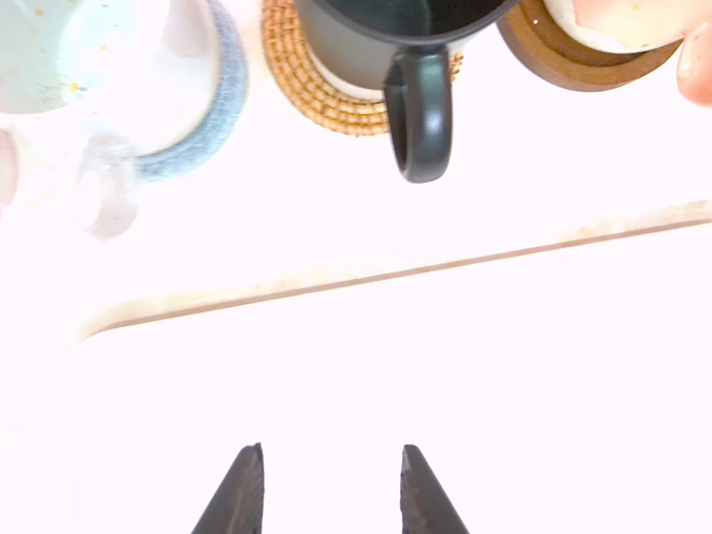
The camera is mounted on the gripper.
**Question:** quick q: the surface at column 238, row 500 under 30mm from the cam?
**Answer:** no

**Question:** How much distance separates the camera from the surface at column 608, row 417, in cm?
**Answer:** 25.0cm

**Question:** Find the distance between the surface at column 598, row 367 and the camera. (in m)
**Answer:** 0.247m

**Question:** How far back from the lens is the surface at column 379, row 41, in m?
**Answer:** 0.123m

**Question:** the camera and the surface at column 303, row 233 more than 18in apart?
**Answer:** no

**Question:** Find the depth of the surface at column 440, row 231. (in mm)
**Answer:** 236mm

